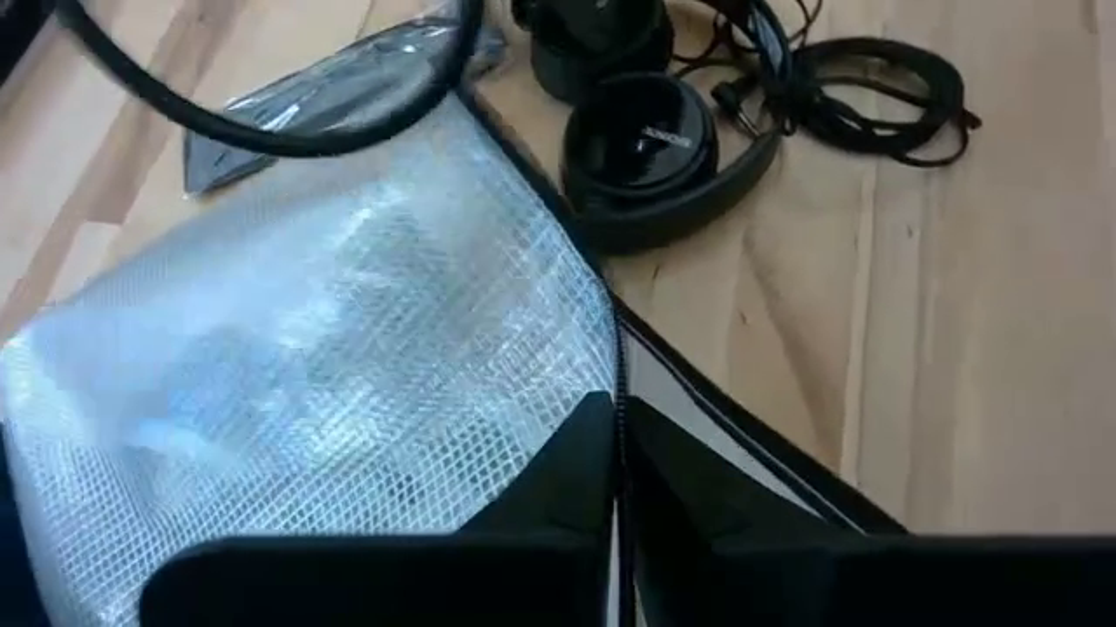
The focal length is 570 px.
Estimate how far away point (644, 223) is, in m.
0.25
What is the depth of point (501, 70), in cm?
30.5
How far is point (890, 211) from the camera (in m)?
0.24
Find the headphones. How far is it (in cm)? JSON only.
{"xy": [649, 190], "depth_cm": 24.6}
